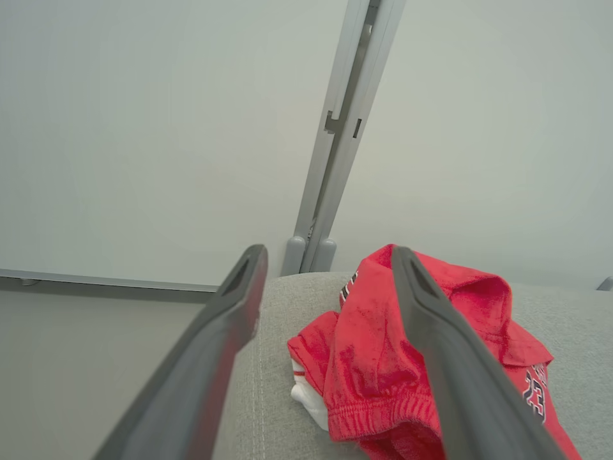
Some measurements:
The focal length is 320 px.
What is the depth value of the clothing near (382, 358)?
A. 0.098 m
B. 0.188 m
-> B
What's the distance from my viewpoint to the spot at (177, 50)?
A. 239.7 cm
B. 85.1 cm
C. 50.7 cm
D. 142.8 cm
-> C
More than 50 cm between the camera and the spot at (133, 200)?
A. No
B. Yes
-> B
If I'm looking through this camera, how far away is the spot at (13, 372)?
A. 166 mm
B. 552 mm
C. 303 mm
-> B
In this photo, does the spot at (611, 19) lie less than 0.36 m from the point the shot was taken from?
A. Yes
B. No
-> B
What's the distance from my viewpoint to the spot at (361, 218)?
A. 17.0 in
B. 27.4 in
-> B
